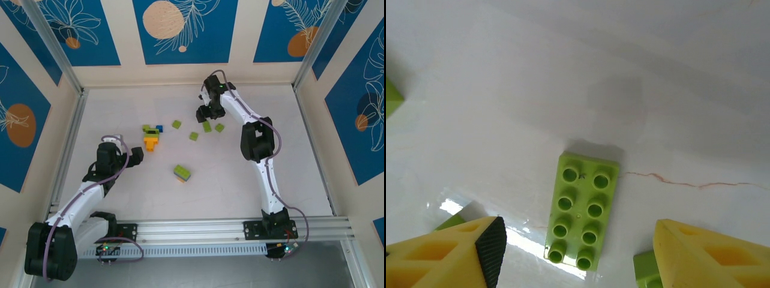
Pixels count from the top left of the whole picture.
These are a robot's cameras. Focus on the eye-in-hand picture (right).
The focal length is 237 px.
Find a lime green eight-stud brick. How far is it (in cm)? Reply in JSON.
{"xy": [581, 219], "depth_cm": 13.1}
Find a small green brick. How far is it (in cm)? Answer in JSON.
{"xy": [647, 273], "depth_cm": 12.2}
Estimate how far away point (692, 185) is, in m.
0.126
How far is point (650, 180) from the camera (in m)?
0.129
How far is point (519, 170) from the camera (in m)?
0.139
